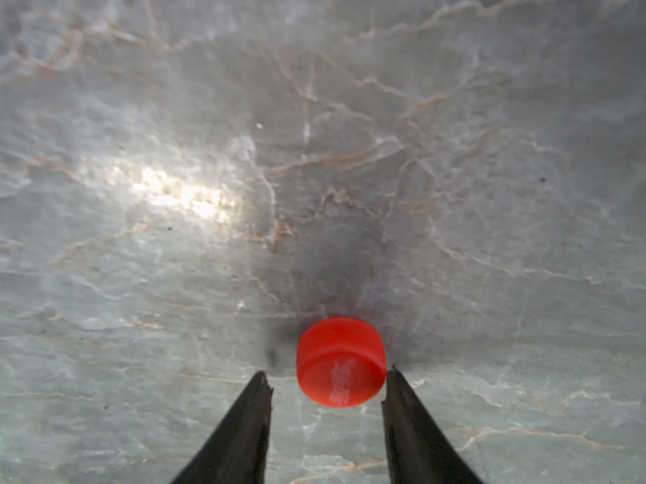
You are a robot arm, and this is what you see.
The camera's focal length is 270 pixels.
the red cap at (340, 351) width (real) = 0.03 meters.
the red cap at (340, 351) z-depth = 0.08 meters.
